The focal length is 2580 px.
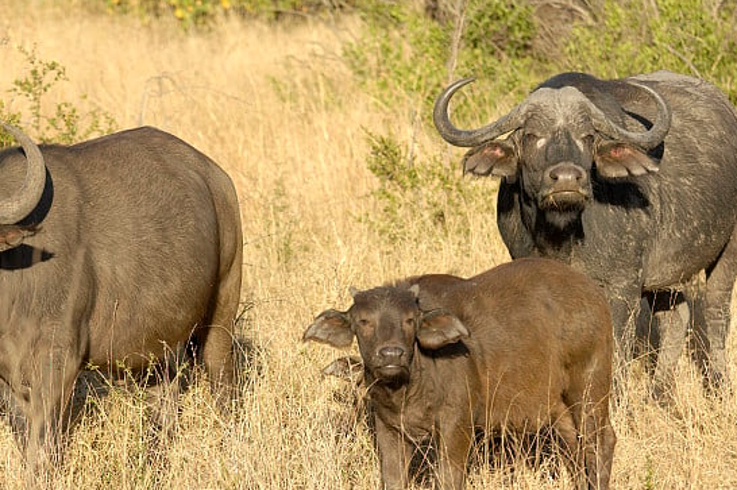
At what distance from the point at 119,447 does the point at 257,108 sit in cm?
1297

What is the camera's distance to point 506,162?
1368 cm

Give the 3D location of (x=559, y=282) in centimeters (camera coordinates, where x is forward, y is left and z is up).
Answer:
(1165, -86, -17)

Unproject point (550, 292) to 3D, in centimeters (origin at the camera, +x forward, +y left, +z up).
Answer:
(1156, -81, -21)

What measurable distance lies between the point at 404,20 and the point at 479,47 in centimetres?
98

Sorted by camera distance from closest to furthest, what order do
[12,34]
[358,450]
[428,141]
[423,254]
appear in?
[358,450], [423,254], [428,141], [12,34]

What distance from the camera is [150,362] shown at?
12.9 metres

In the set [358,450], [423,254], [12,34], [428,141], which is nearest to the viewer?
[358,450]

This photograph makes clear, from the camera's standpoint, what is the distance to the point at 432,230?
2008cm

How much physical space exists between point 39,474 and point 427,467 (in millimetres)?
2060

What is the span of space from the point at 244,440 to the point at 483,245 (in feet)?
22.4

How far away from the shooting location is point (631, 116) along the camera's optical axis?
1460cm

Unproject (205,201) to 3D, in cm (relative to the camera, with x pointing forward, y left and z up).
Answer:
(1385, 88, 23)

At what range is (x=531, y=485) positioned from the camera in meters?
11.9

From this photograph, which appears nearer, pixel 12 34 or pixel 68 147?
pixel 68 147

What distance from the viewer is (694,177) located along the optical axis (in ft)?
49.4

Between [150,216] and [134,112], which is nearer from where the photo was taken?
[150,216]

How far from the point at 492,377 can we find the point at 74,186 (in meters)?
2.53

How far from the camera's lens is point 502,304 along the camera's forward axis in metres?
11.5

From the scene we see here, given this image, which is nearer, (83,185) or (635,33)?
(83,185)

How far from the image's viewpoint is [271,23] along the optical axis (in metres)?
35.6

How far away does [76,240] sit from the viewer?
12250 mm

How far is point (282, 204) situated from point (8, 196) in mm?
8697
